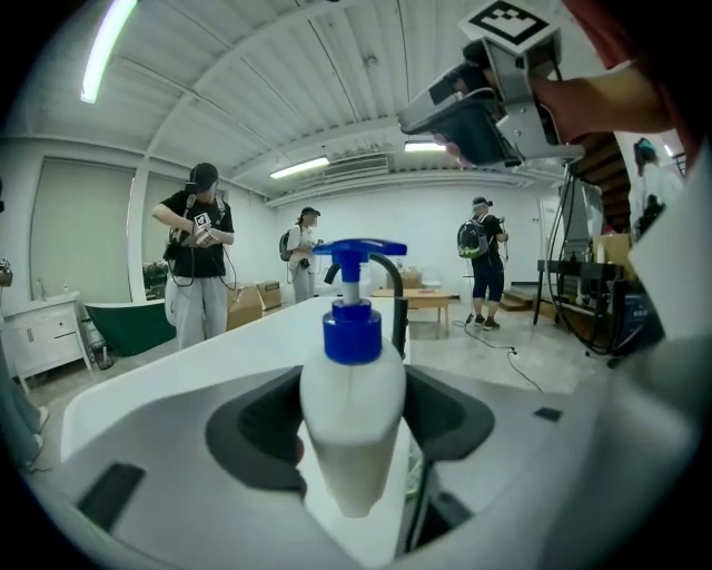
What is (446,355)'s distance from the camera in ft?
4.291

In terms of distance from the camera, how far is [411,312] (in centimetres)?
256.6

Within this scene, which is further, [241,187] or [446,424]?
[241,187]

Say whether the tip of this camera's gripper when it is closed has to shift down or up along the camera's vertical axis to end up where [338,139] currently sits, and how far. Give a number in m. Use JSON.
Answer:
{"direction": "up", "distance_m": 2.189}

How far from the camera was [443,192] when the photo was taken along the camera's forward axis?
307.4 centimetres

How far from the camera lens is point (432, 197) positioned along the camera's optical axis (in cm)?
315.5

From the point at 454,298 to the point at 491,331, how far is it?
5.677 ft

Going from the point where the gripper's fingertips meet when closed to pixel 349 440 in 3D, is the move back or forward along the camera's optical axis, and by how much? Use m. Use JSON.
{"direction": "back", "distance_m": 0.043}

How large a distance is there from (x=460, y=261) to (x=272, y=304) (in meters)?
3.917

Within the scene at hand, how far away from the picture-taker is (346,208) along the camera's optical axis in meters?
3.644

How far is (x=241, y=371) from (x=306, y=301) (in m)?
0.881

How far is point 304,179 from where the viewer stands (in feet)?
11.192

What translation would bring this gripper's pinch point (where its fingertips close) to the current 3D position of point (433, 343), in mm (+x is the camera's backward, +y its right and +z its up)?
(-1437, 771, -541)

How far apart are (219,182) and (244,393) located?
13.664ft

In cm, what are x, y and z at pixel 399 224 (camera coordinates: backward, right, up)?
(-340.5, 94.3, 128.8)

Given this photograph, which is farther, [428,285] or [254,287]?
[428,285]

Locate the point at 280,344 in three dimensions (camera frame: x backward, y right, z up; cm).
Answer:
(-59.4, -28.8, -23.2)

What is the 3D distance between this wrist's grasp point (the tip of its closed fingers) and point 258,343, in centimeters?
63.2

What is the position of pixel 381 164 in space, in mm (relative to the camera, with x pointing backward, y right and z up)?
(-2672, 462, 2208)

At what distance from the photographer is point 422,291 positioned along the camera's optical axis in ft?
6.580

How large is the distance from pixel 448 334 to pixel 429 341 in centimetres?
30.3

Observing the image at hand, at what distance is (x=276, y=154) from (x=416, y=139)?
2363 mm

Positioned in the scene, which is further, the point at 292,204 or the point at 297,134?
the point at 292,204

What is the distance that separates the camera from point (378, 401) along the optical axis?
73 mm

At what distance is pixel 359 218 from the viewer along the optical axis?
141.88 inches

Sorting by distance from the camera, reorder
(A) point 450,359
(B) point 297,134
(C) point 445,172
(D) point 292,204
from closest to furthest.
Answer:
(A) point 450,359 → (B) point 297,134 → (C) point 445,172 → (D) point 292,204

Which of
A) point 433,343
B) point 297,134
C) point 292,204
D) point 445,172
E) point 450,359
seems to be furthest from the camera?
point 292,204
